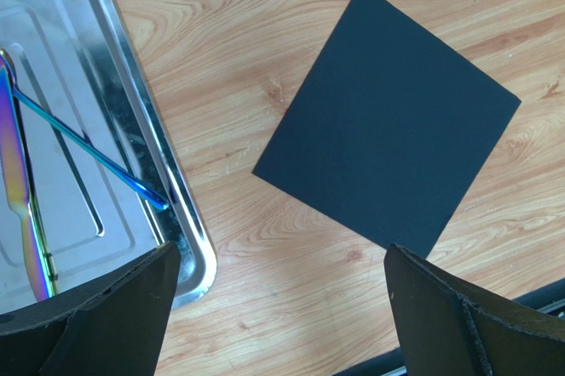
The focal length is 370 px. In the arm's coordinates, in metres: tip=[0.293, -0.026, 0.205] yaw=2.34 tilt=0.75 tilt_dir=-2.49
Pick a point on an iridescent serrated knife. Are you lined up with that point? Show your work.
Iridescent serrated knife: at (12, 149)
Where the gripper would land, going straight down: (260, 199)
Error right in the picture ≈ -0.211 m
Error up in the picture ≈ 0.043 m
Picture right, in the arm's axes = (cos(yaw), sin(yaw)) = (cos(2.34), sin(2.34)) = (-0.696, 0.718)
Picture up, in the arm's axes = (-sin(yaw), cos(yaw)) = (-0.718, -0.696)
Move = error right × picture right + error up × picture up = -0.211 × (-0.696, 0.718) + 0.043 × (-0.718, -0.696) = (0.116, -0.181) m
Target = tip + move = (0.293, -0.026) + (0.116, -0.181) = (0.409, -0.207) m
Length of the move = √(0.116² + (-0.181)²) = 0.215 m
Lined up (within 0.02 m)? 0.215 ≥ 0.02, so no
